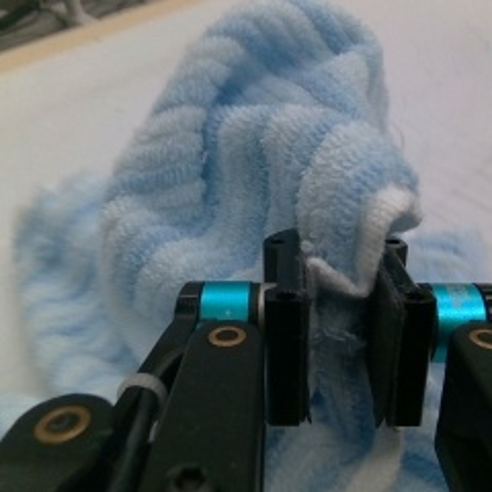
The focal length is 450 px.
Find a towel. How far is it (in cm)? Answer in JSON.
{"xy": [261, 156], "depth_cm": 12.0}
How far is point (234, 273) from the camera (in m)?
0.119
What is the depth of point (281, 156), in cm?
11.4
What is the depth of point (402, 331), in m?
0.079
